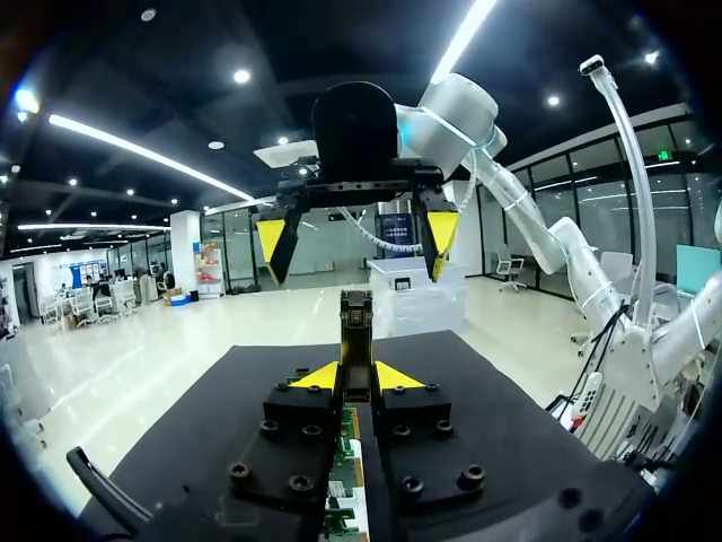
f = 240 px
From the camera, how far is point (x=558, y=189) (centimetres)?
about 297.1 cm
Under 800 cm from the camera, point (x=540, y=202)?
yes
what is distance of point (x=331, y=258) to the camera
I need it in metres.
about 5.463 m
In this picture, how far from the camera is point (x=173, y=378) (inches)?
about 62.3 in
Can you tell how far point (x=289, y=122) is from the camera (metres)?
about 2.518 m
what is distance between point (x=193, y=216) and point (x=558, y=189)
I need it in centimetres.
about 827.7 cm
